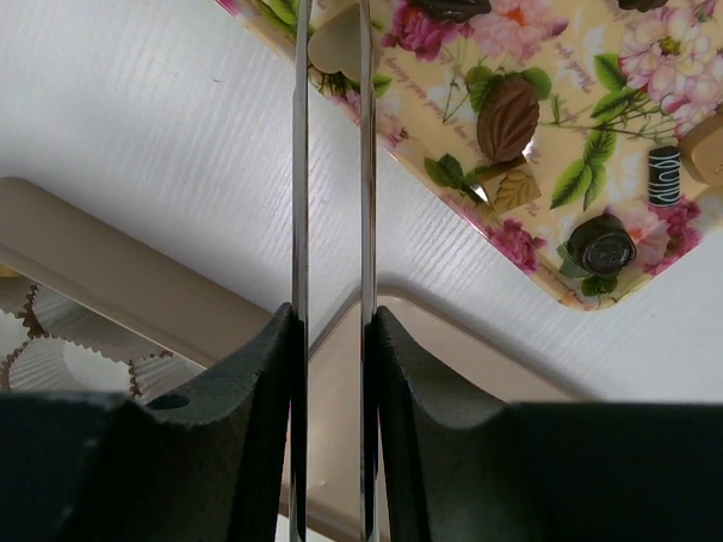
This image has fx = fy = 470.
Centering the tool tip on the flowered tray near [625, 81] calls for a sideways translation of 12.1 centimetres to the right.
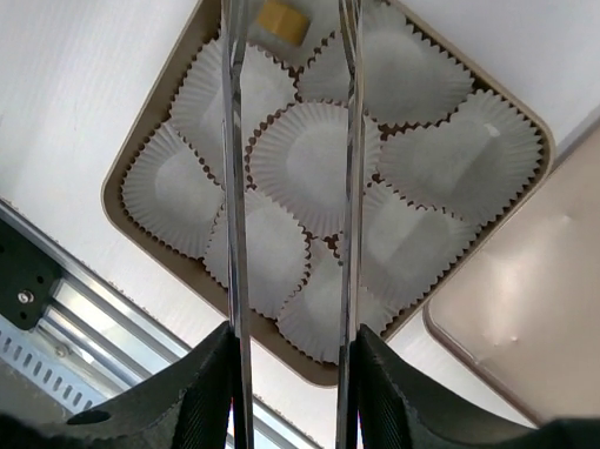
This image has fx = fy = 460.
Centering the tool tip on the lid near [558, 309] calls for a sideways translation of 15.8 centimetres to the right.
